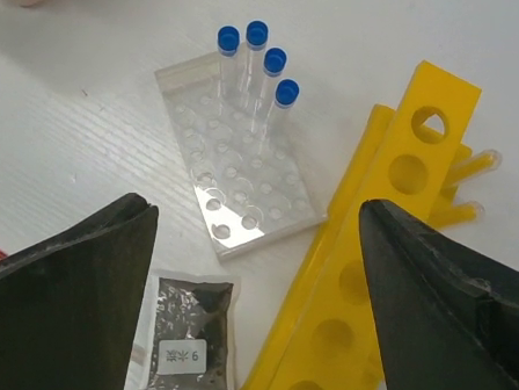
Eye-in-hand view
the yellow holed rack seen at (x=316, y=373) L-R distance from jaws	Right 0.028 meters
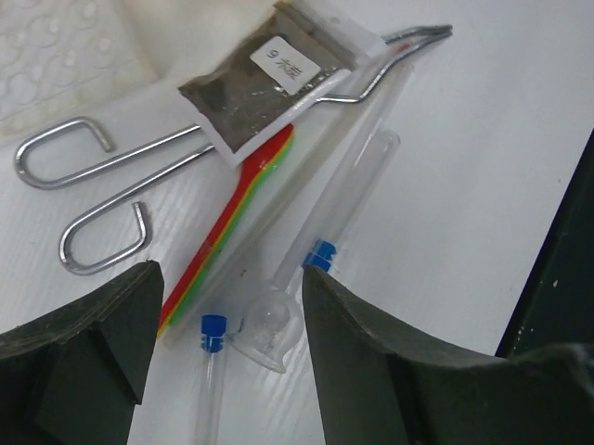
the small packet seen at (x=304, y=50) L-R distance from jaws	Right 0.034 meters
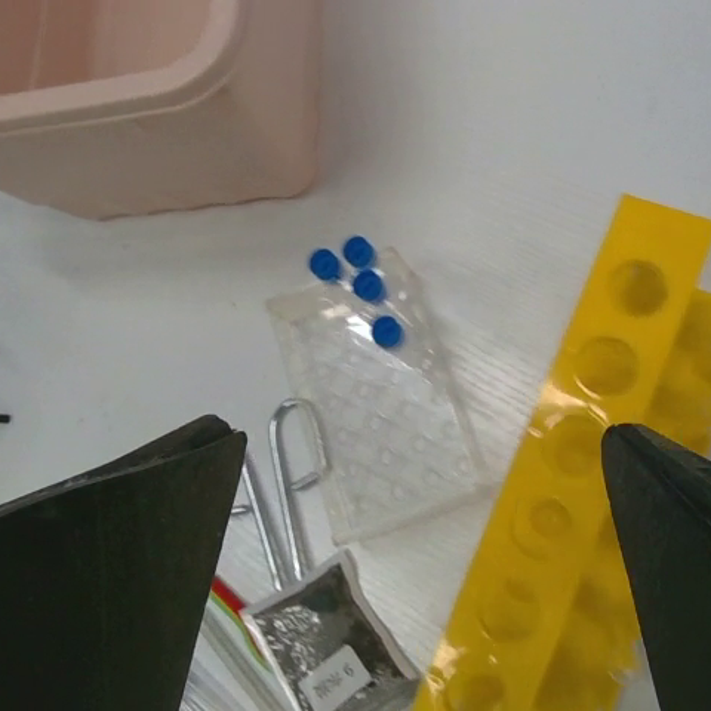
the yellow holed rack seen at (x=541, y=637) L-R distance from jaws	Right 0.042 meters
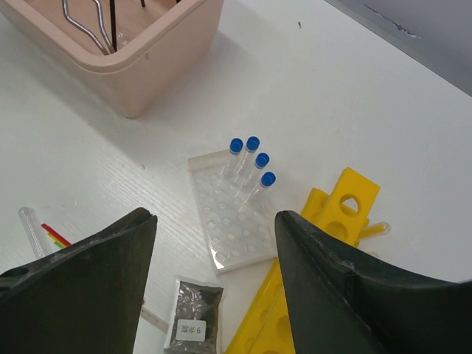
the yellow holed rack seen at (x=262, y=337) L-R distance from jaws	Right 0.038 meters
